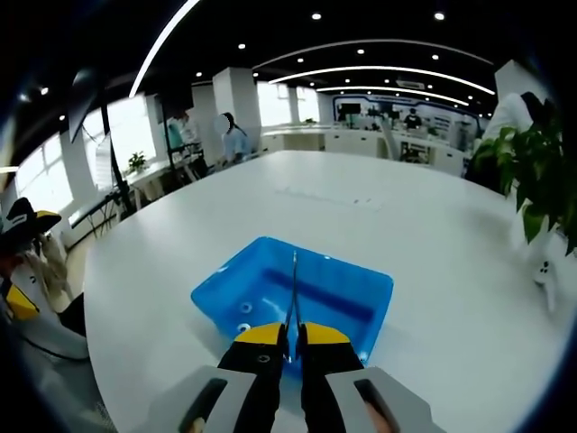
[INFO] camera range to the spot at (391, 146): 92.8 cm.
[INFO] deeper of the container near (336, 264) and the spot at (358, 177): The spot at (358, 177).
[INFO] the spot at (271, 234) depth (from camera): 34.0 cm.
[INFO] true distance the spot at (333, 321) to the container near (336, 264): 6.2 cm.
[INFO] depth reading for the spot at (267, 85): 432.1 cm.
[INFO] depth reading for the spot at (237, 280): 21.5 cm.
